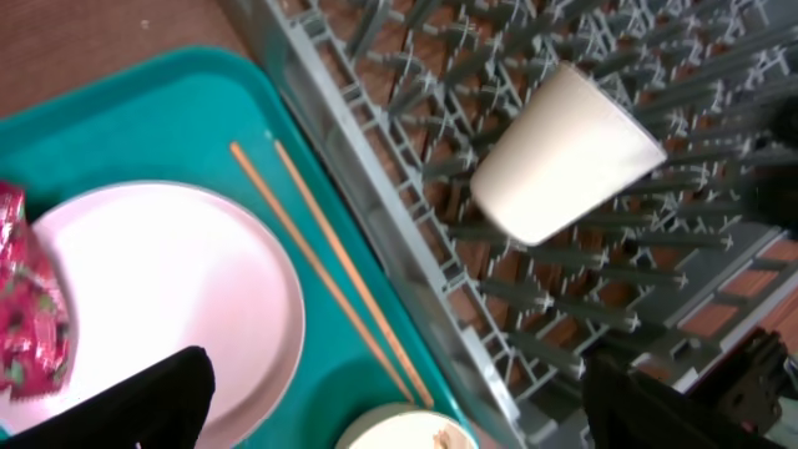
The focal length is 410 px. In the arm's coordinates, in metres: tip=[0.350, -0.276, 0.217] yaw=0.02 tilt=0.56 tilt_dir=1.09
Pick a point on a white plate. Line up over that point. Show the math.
White plate: at (163, 299)
Spot straight below the gripper: (313, 277)
Gap right in the picture ≈ -0.100 m
Gap up in the picture ≈ -0.014 m
Picture right, in the arm's axes = (cos(yaw), sin(yaw)) = (cos(0.02), sin(0.02)) = (1.000, 0.020)
Picture up, in the arm's axes = (-sin(yaw), cos(yaw)) = (-0.020, 1.000)
Move = gap right × picture right + gap up × picture up = -0.100 × (1.000, 0.020) + (-0.014) × (-0.020, 1.000) = (-0.100, -0.016) m
Target = tip + move = (0.350, -0.276) + (-0.100, -0.016) = (0.250, -0.292) m
Distance to move = √((-0.100)² + (-0.016)²) = 0.101 m
Lined up to begin with (within 0.02 m)? 0.101 ≥ 0.02, so no
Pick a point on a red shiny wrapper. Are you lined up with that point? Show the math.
Red shiny wrapper: at (28, 306)
Spot straight below the gripper: (313, 277)
Gap right in the picture ≈ -0.160 m
Gap up in the picture ≈ -0.011 m
Picture right, in the arm's axes = (cos(yaw), sin(yaw)) = (cos(0.02), sin(0.02)) = (1.000, 0.020)
Picture up, in the arm's axes = (-sin(yaw), cos(yaw)) = (-0.020, 1.000)
Move = gap right × picture right + gap up × picture up = -0.160 × (1.000, 0.020) + (-0.011) × (-0.020, 1.000) = (-0.160, -0.014) m
Target = tip + move = (0.350, -0.276) + (-0.160, -0.014) = (0.190, -0.290) m
Distance to move = √((-0.160)² + (-0.014)²) = 0.161 m
Lined up (within 0.02 m)? 0.161 ≥ 0.02, so no
